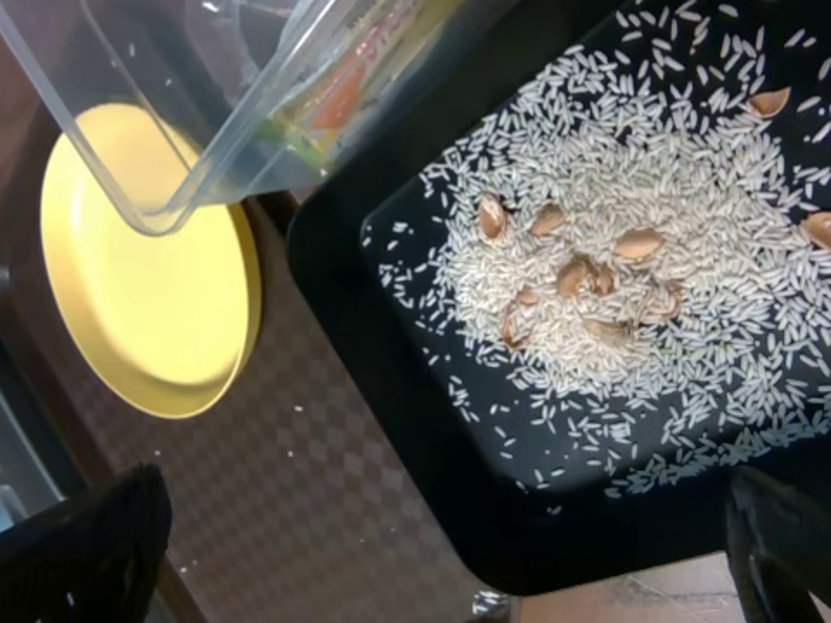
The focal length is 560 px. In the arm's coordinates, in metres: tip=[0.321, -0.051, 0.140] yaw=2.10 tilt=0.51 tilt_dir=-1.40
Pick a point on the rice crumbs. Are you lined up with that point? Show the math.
Rice crumbs: at (634, 295)
Spot straight below the gripper: (611, 315)
Offset right in the image ≈ 0.009 m
Offset up in the image ≈ 0.009 m
Image right, in the arm's axes = (cos(yaw), sin(yaw)) = (cos(2.10), sin(2.10)) = (-0.505, 0.863)
Image up, in the arm's axes = (-sin(yaw), cos(yaw)) = (-0.863, -0.505)
Move = offset right · image right + offset up · image up = 0.009 · (-0.505, 0.863) + 0.009 · (-0.863, -0.505) = (-0.012, 0.003) m
Target = tip + move = (0.321, -0.051) + (-0.012, 0.003) = (0.309, -0.048) m
Length of the move = √((-0.012)² + 0.003²) = 0.012 m
Lined up (within 0.02 m)? 0.012 < 0.02, so yes
